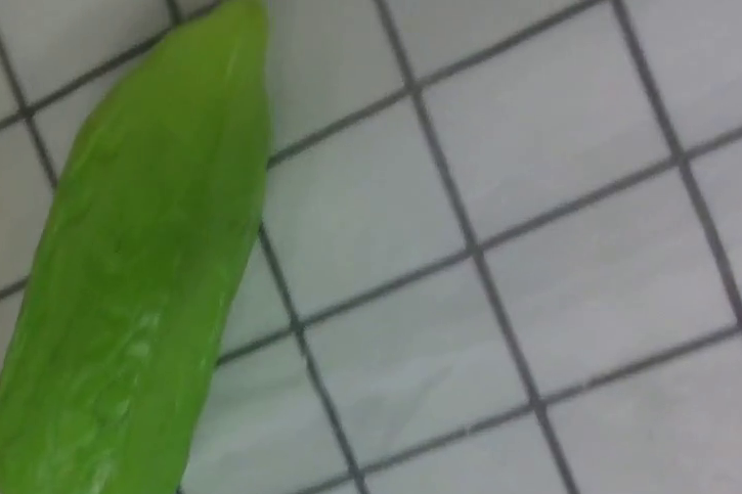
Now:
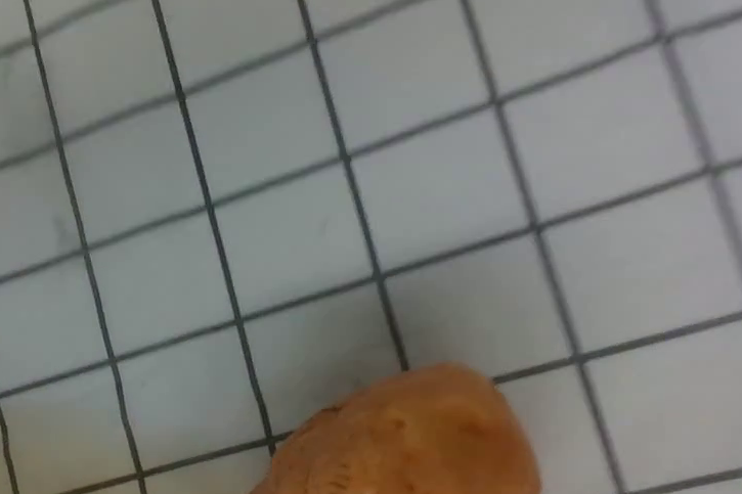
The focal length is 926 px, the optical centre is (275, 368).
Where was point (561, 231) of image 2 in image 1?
out of view
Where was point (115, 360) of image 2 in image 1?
out of view
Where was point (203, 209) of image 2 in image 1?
out of view
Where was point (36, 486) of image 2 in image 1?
out of view
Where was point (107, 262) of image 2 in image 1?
out of view
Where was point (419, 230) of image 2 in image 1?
out of view
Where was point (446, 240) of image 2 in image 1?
out of view
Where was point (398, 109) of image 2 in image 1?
out of view
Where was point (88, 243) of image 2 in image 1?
out of view
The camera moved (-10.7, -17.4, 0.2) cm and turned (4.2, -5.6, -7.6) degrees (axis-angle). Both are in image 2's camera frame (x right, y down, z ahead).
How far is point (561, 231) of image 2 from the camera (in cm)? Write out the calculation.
In image 1: out of view, so can't triangulate
Depth by eye ≈ 25.3 cm
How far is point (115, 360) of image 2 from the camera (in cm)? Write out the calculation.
In image 1: out of view, so can't triangulate
Depth by eye ≈ 30.1 cm
